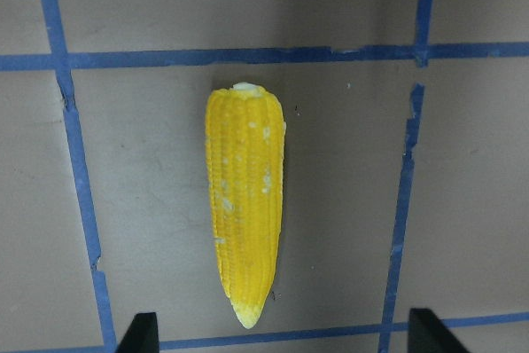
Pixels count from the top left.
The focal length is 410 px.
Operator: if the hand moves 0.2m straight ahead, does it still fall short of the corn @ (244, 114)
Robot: No.
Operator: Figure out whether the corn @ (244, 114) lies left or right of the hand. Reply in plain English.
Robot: Horizontally, the corn @ (244, 114) is offset from the gripper to the left.
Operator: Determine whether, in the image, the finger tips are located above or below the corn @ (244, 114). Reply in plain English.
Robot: The finger tips appear below the corn @ (244, 114) in the image.
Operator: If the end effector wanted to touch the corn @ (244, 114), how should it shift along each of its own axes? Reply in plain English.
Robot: The fingertips will meet the corn @ (244, 114) after a gripper-frame move of 0.015m to the left, 0.082m up and 0.088m forward.
